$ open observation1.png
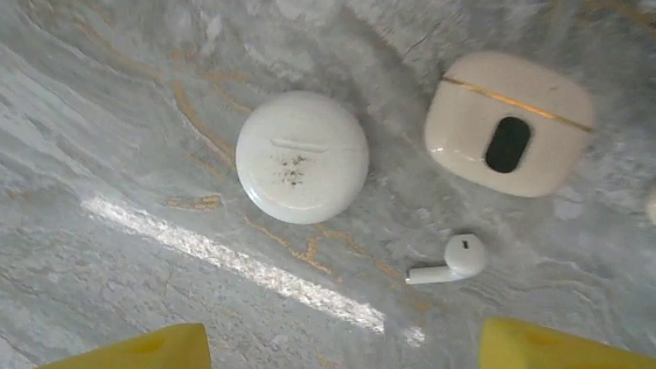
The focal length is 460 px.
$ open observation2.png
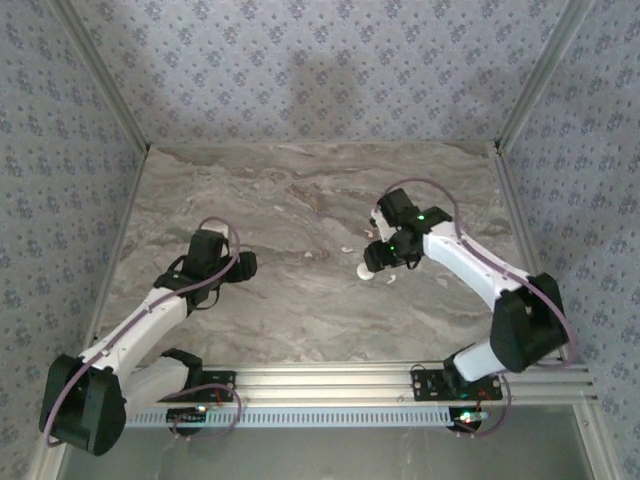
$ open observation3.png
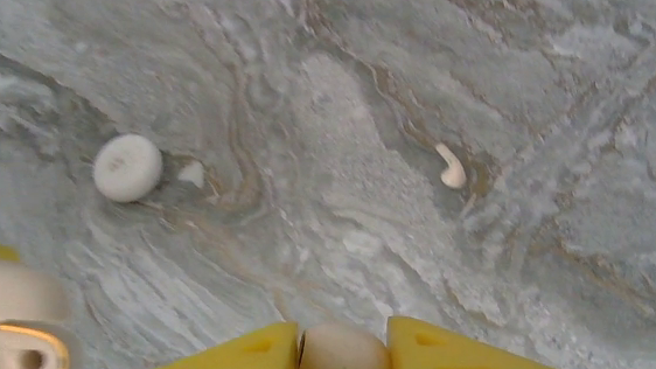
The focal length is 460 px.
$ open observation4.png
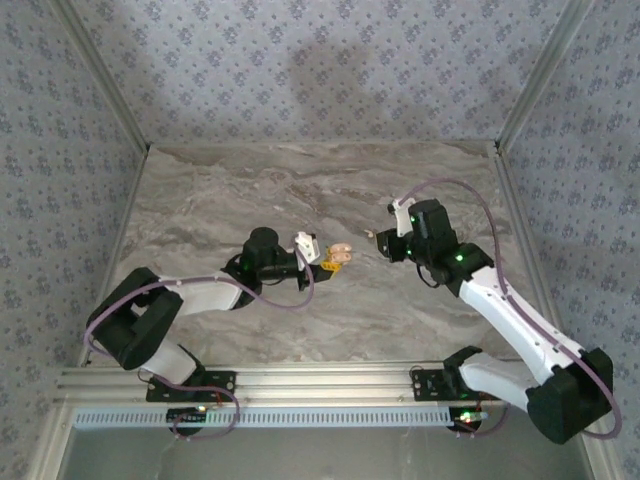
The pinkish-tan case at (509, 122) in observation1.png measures five centimetres across.
